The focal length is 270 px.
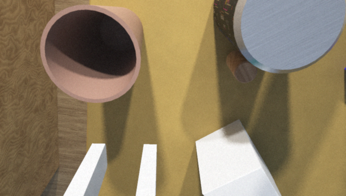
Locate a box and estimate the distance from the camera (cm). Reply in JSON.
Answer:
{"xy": [233, 165], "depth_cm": 26.3}

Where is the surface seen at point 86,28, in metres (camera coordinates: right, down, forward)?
(-0.078, -0.063, 0.244)

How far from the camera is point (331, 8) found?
0.17 m

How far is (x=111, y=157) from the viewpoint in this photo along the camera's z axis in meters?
0.35

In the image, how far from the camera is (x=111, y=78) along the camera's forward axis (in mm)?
228

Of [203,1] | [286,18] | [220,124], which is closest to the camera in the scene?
[286,18]

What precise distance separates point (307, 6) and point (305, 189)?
0.29 m

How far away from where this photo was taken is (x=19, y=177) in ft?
3.00

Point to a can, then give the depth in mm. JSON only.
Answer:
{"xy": [281, 30], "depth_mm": 176}

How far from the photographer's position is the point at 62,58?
0.674ft

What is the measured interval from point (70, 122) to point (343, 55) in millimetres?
1121

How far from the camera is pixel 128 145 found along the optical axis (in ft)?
1.12

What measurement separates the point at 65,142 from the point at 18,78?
497 millimetres

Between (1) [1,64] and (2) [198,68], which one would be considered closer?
(2) [198,68]

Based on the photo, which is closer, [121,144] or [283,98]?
[283,98]

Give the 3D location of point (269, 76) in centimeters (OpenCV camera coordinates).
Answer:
(10.9, -2.4, 30.4)

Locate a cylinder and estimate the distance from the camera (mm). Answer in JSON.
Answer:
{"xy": [241, 67], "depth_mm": 252}

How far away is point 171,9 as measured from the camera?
0.28 meters

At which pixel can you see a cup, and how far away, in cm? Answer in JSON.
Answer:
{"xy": [93, 51], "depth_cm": 25.5}

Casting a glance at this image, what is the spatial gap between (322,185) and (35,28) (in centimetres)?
90.2

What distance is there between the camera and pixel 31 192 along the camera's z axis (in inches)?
40.27
